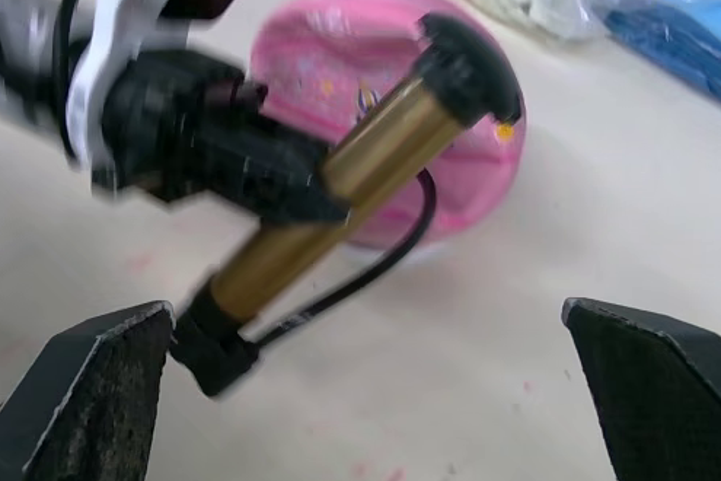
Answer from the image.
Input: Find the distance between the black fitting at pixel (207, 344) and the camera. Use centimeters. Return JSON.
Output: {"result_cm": 26.0}
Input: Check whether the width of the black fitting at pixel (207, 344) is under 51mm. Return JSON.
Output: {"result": true}
